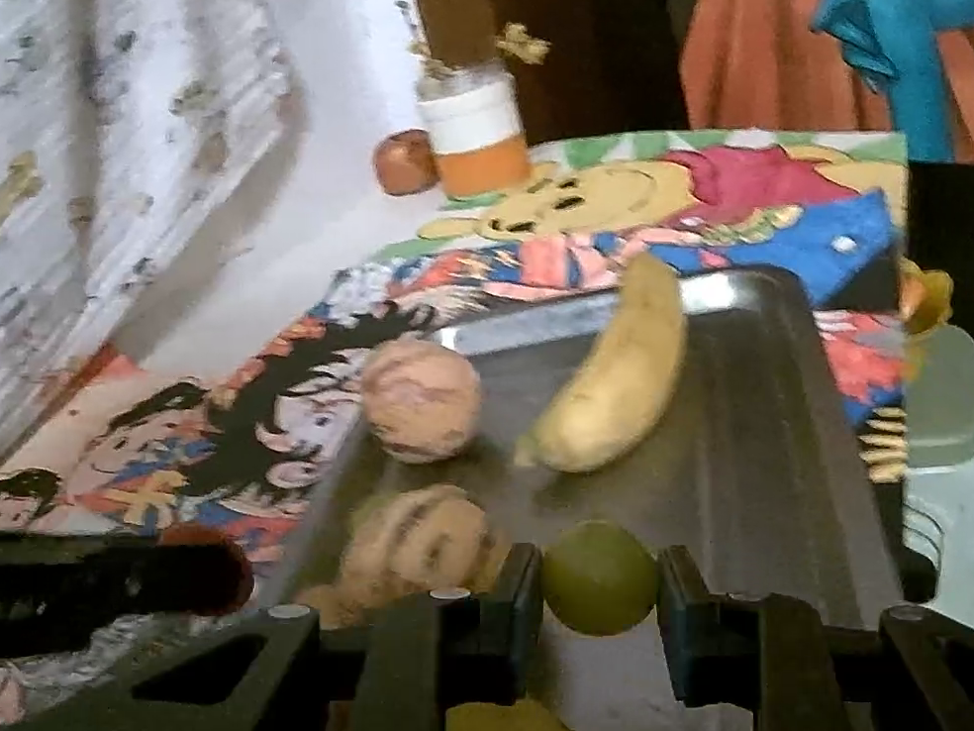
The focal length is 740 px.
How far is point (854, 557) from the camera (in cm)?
19.3
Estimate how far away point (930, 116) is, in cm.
71.3
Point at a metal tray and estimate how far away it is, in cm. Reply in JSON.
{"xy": [752, 475], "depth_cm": 25.2}
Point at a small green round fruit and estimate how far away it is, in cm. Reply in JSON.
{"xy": [599, 574], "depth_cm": 13.5}
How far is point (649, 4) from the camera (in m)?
0.77
